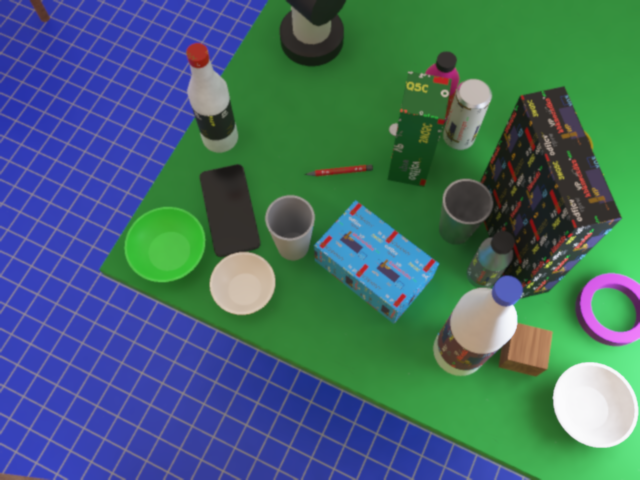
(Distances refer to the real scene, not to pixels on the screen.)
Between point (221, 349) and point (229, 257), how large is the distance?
2.277 feet

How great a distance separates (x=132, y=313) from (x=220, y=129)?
0.79 meters

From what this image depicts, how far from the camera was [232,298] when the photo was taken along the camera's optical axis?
1.06 m

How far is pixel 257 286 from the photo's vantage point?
3.517 feet

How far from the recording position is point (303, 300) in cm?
106.7

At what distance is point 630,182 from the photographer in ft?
3.73

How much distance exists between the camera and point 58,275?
1.77m

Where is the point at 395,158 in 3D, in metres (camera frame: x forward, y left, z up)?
(1.070, -0.116, 0.125)

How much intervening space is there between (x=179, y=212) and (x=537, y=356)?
575 mm

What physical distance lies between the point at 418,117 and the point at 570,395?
0.46 metres

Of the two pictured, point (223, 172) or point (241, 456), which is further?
point (241, 456)

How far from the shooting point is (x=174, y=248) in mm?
1096

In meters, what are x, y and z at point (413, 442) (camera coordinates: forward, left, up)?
(1.616, -0.217, -0.470)

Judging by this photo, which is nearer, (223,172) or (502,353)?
(502,353)

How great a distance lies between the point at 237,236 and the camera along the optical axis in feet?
3.60

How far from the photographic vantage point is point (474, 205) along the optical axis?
3.488ft

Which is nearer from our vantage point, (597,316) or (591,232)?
(591,232)
